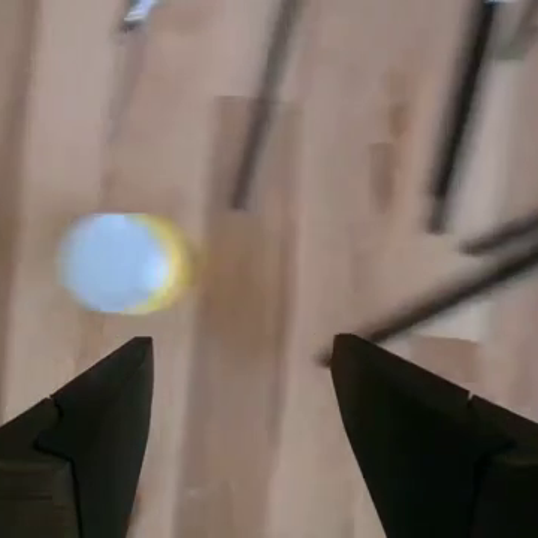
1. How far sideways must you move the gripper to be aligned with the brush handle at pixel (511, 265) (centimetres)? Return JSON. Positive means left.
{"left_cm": -13}
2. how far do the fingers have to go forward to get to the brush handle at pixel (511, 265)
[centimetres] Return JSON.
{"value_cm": 11}
